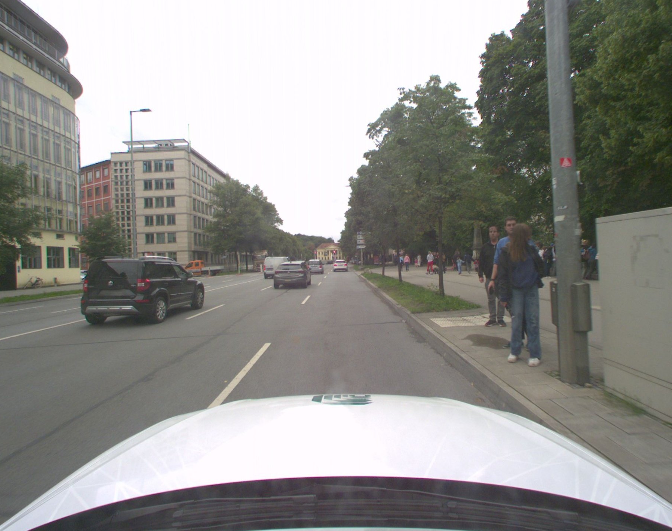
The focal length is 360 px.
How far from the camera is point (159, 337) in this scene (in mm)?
7246

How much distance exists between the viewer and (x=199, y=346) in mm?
6538

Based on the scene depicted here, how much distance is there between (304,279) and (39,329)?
37.8 ft

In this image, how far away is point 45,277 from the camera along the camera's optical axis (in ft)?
102

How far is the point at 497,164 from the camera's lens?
9368 mm

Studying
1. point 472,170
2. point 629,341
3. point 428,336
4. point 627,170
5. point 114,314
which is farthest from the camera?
point 627,170

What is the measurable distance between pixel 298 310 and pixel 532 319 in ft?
23.2

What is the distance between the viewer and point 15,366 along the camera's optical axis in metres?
5.48

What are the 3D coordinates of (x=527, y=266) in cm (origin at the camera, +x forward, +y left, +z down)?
(442, -236, 2)

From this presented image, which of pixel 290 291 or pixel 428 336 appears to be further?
pixel 290 291

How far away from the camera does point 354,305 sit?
11.5 metres

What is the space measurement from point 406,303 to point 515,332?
5.23 metres

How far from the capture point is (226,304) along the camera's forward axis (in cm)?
1244

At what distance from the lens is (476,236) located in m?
30.0

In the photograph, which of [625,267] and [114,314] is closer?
[114,314]

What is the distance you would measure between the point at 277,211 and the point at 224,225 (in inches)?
701

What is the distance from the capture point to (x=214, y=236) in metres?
61.4

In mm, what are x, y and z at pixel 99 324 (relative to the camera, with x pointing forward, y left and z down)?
(8955, 5842, 1431)

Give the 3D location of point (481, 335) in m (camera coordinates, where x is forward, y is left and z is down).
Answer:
(6.06, -2.45, 1.15)

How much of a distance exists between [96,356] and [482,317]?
7.23 m

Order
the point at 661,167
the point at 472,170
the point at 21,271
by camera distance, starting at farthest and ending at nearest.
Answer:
the point at 21,271 → the point at 661,167 → the point at 472,170

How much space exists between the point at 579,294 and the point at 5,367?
24.9ft

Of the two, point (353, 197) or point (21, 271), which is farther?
point (353, 197)
